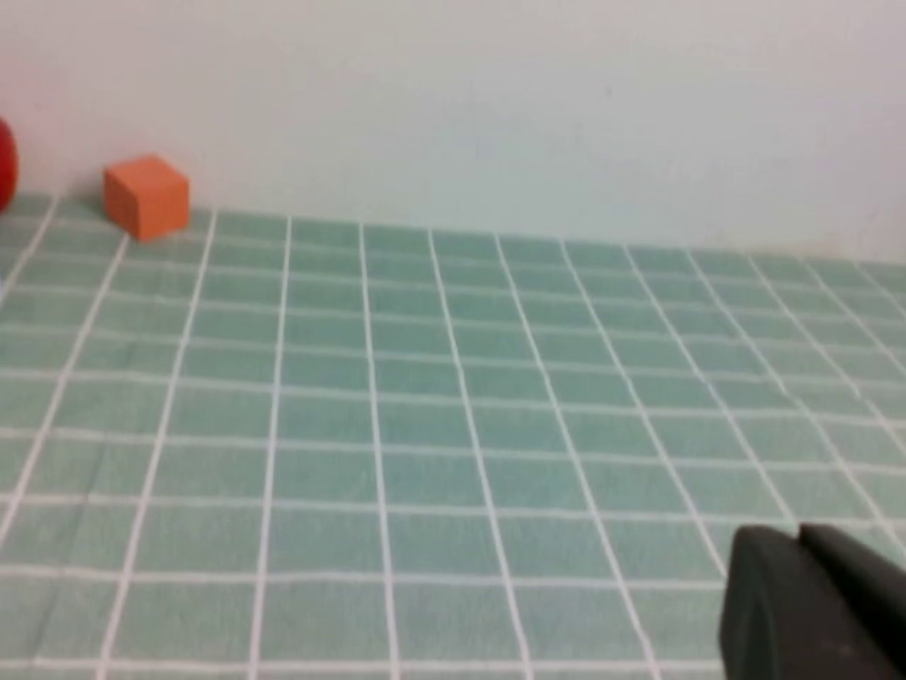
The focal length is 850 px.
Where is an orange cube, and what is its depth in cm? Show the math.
Location: (146, 194)
Opposite edges: (105, 198), (188, 198)
Size in the image = 188 − 105 = 83 px
Real size ≈ 4.9 cm
Depth = focal length × real size / size in the image = 850 × 4.9 / 83 = 50.2 cm
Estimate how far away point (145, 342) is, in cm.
43.5
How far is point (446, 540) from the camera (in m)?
0.355
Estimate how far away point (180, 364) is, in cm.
42.5
